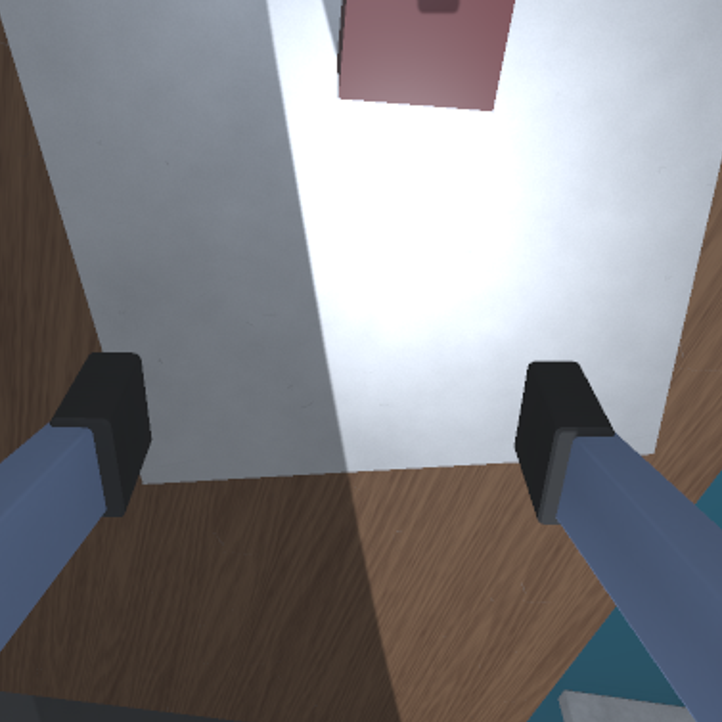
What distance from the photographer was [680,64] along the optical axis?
23.5 centimetres

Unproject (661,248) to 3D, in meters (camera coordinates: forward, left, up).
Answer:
(0.278, -0.117, 0.044)

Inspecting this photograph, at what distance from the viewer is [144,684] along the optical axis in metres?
0.453

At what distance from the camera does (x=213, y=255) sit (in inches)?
10.74

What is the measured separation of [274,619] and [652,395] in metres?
0.240

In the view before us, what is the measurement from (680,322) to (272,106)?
18.8 centimetres

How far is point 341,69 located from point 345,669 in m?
0.371

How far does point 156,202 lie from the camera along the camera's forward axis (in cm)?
25.8

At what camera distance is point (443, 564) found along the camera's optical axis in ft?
1.290

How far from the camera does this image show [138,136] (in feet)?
0.798

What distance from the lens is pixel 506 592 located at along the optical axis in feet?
1.345

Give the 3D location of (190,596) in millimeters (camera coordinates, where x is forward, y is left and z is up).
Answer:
(403, 94, -128)

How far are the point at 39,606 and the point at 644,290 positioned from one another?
35.3 centimetres

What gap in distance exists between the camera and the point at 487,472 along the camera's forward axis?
353 millimetres

